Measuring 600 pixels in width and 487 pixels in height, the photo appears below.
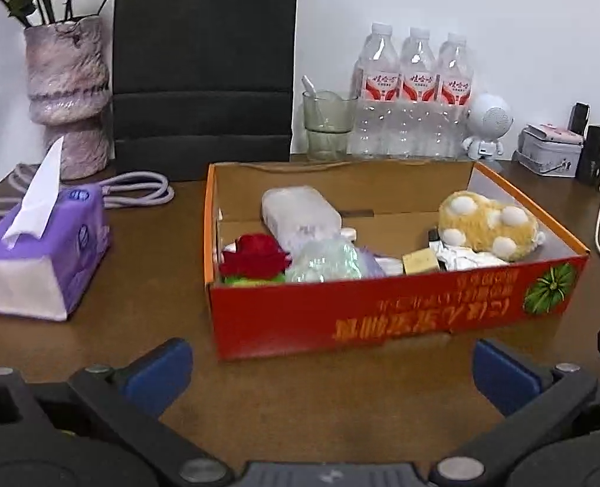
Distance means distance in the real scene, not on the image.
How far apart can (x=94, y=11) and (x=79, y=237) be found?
16.65 inches

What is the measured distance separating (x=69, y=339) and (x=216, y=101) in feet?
1.196

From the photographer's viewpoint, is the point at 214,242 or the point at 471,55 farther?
the point at 471,55

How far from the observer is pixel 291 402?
284 mm

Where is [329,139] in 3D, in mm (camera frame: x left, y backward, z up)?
(-44, -656, 158)

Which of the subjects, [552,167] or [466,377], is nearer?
[466,377]

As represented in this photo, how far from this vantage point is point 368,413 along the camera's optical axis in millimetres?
278

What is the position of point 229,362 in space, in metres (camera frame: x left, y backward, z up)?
(0.053, -0.316, -0.088)

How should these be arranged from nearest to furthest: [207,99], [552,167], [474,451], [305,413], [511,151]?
[474,451]
[305,413]
[207,99]
[552,167]
[511,151]

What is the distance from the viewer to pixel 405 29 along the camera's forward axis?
2.060 ft

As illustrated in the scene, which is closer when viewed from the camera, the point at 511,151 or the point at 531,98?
the point at 531,98

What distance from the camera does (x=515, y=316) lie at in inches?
13.67

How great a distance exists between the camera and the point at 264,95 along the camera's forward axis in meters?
0.561

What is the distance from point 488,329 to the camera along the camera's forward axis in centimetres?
34.7

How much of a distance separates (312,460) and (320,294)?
0.109 meters

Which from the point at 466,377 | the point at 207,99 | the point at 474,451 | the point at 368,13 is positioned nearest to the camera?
the point at 474,451

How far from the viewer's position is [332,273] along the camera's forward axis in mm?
314

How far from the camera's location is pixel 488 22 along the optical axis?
0.623 meters

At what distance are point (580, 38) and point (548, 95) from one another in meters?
0.134

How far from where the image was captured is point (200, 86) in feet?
1.794

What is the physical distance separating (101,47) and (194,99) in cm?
17.0

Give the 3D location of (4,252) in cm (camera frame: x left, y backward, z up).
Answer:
(24.5, -30.5, -0.9)

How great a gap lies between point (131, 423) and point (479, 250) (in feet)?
1.238
